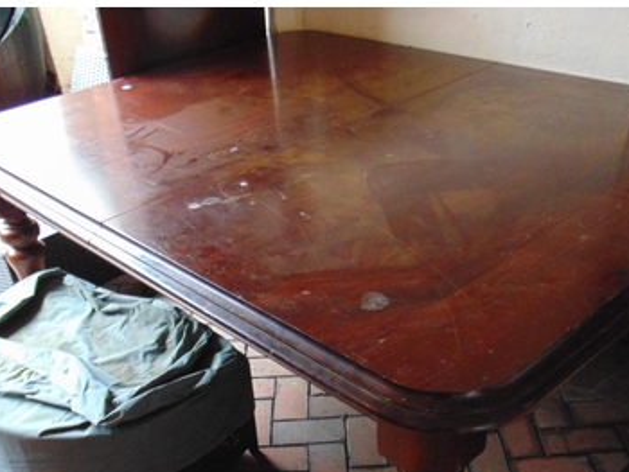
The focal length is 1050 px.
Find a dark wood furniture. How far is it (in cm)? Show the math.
Pixel: (173, 34)
Opposite edges: (103, 43), (265, 22)
Size in the image = √((265 − 103)² + (43 − 22)²) = 163 px
True size ≈ 62.8 cm
Distance from the camera = focal length × true size ÷ size in the image = 1050 × 62.8 ÷ 163 = 404.5 cm
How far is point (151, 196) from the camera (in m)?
3.043
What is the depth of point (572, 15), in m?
3.692
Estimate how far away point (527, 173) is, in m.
3.067
